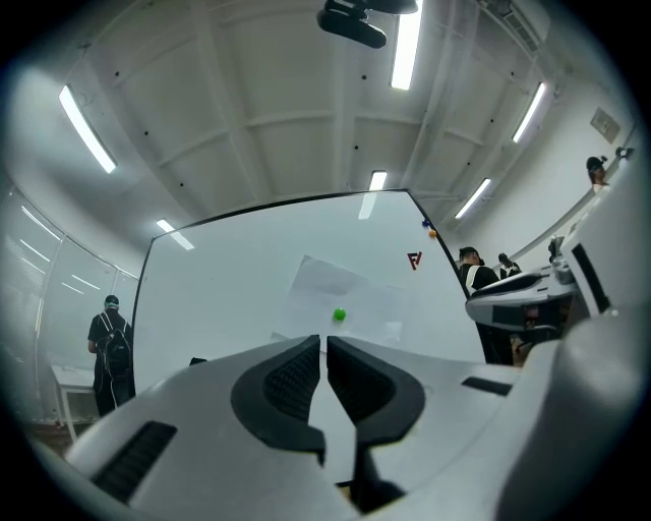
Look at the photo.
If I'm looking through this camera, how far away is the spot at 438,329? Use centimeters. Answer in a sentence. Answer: Its depth is about 35 cm.
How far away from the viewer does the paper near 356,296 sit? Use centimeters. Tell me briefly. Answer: About 39 cm from the camera.
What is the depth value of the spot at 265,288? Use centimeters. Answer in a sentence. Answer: It's about 40 cm away.
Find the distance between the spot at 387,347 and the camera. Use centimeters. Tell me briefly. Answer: Maybe 33 cm.
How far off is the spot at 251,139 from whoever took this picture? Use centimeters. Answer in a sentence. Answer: It's roughly 185 cm from the lens.
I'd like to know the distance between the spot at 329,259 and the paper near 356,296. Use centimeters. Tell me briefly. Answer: Best guess: 13 cm.
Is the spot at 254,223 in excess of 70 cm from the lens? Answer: no
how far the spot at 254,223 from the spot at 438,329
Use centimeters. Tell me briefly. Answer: Just about 67 cm.
